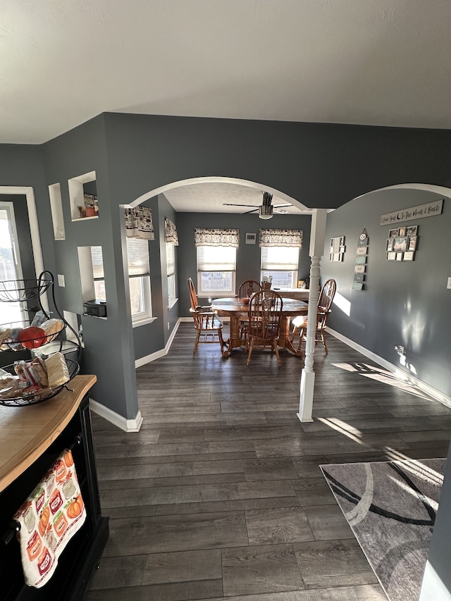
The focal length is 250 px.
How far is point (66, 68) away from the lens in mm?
1419

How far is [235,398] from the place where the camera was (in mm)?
2830

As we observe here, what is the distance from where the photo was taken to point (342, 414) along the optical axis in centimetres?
256

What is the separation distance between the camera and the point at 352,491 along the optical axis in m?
1.73

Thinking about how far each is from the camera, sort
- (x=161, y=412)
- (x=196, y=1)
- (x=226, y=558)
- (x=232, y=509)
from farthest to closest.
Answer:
(x=161, y=412), (x=232, y=509), (x=226, y=558), (x=196, y=1)

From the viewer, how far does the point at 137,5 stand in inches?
41.6

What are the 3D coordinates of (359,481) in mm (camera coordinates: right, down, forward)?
(956, 1289, 1807)

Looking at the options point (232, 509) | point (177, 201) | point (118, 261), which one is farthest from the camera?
point (177, 201)

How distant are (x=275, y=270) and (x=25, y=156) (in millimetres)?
4873

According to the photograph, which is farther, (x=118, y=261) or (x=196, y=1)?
(x=118, y=261)

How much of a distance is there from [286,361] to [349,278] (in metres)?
1.92

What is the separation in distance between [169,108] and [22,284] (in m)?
2.19

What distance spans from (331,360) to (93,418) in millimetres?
3267

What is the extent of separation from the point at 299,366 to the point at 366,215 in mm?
2591

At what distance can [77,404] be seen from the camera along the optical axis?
1096 mm

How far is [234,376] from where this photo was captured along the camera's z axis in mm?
3336

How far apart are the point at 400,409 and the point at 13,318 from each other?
4.00 m

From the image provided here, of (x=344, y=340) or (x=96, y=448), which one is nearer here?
(x=96, y=448)

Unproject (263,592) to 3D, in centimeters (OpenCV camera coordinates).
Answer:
(18, 140, 121)

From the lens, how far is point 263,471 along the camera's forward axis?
6.16 feet

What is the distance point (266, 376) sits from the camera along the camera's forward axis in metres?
3.35

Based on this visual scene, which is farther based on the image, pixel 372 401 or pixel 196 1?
pixel 372 401

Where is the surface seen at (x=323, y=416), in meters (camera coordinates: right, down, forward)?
(0.98, 1.15, 2.53)
